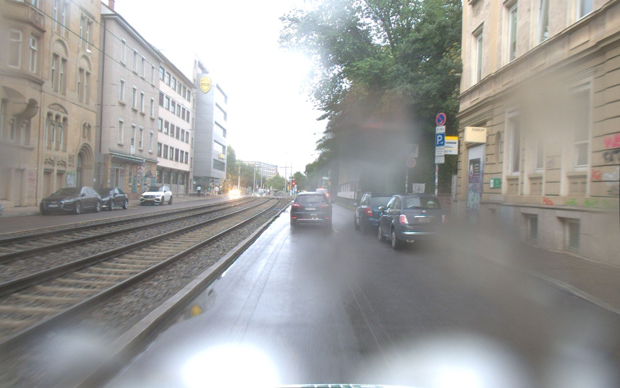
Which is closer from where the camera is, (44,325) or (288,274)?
(44,325)

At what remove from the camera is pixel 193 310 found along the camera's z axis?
21.9 ft

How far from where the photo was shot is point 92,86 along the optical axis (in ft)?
129

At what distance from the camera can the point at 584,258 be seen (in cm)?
1118

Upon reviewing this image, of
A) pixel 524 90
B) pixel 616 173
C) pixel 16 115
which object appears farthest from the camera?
pixel 16 115

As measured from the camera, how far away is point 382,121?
29.8 metres

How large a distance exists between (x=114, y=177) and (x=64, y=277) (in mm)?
38771

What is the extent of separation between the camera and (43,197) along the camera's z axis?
32.5m

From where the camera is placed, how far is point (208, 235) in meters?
17.2

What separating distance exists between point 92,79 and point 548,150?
34751 millimetres

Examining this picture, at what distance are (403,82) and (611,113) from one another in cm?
1207

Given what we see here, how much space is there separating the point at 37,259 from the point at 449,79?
18.0 m

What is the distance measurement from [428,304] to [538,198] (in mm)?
8683

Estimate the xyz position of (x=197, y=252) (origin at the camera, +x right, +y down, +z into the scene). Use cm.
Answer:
(-283, 140, 1255)

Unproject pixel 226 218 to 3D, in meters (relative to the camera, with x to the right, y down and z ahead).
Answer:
(-4.52, 1.33, 26.67)

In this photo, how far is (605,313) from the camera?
22.2ft

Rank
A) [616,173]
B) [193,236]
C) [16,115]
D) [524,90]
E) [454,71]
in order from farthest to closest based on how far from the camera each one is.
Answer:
[16,115] → [454,71] → [193,236] → [524,90] → [616,173]

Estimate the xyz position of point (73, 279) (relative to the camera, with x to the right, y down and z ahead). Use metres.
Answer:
(-4.04, 1.40, 8.70)

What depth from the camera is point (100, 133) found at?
43.3m

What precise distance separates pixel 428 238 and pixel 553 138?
13.5 feet

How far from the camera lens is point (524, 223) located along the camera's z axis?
15180mm

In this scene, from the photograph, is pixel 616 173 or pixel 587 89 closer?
pixel 616 173

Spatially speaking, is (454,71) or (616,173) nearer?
(616,173)
